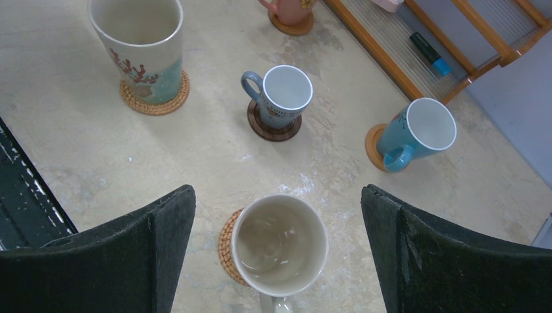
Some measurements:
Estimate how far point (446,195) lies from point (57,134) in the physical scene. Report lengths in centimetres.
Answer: 61.5 centimetres.
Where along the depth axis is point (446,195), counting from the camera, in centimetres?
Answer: 49.9 centimetres.
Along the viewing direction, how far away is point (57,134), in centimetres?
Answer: 37.4 centimetres.
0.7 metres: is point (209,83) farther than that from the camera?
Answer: No.
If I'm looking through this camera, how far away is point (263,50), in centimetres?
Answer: 49.7 centimetres.
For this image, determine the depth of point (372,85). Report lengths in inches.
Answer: 21.0 inches.
